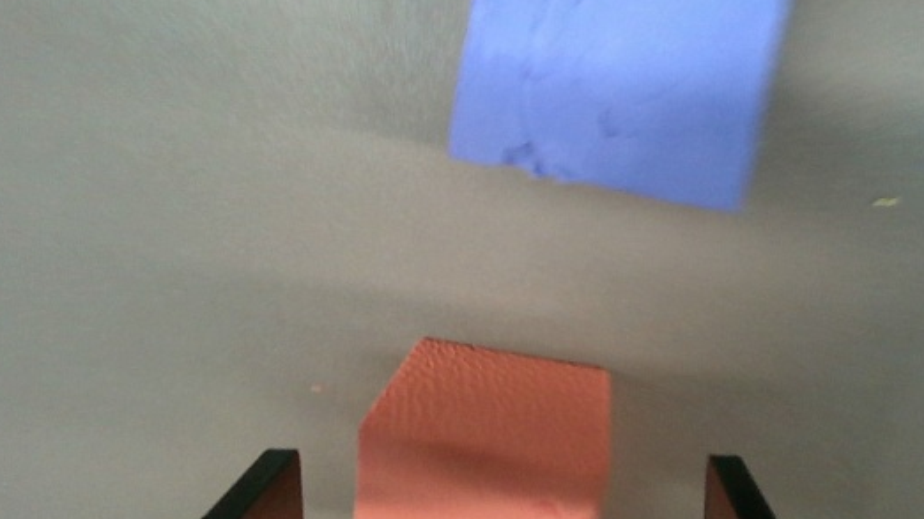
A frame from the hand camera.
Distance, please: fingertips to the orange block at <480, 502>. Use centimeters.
1.0

